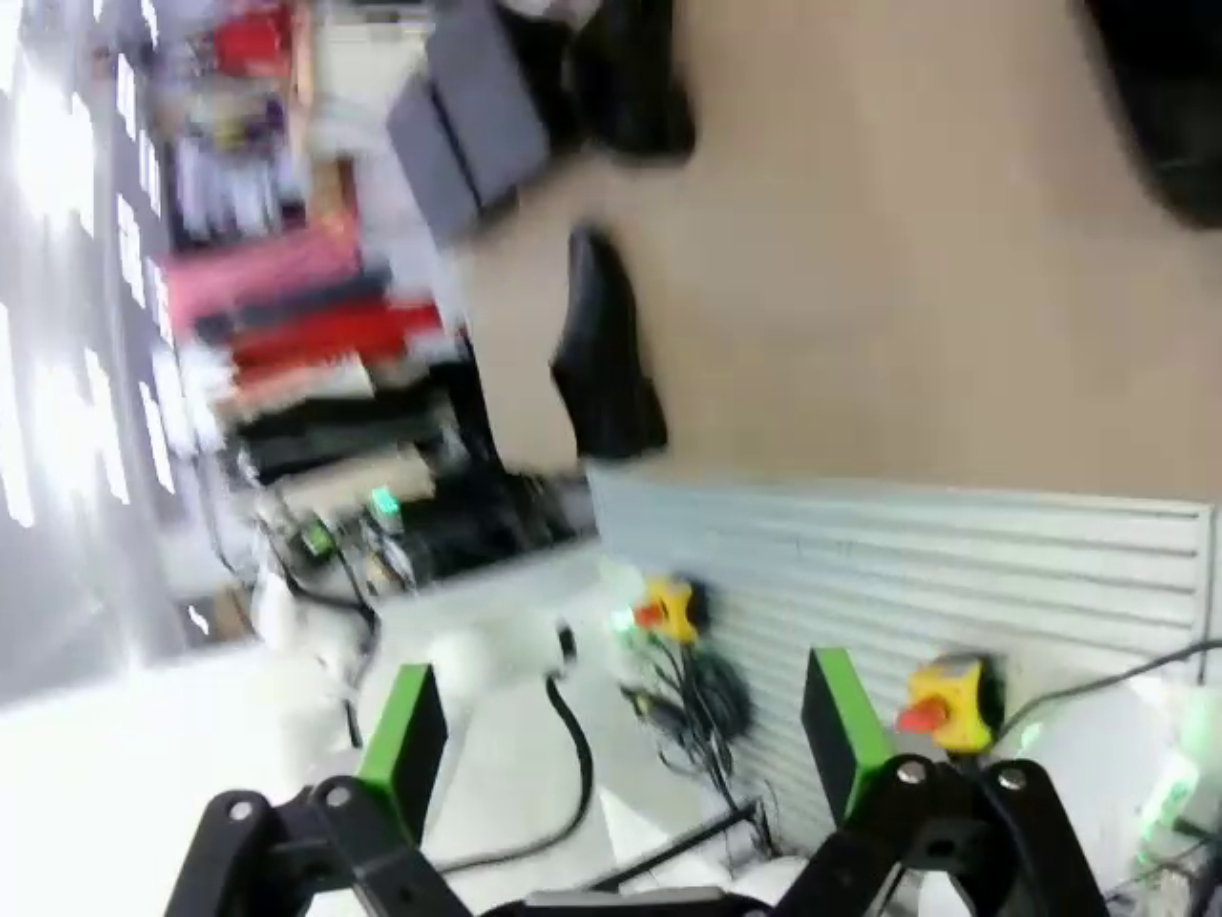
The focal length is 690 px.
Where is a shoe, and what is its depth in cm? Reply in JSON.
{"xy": [608, 396], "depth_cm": 72.6}
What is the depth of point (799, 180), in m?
0.50
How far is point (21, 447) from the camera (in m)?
2.83
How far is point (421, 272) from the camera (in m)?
3.41
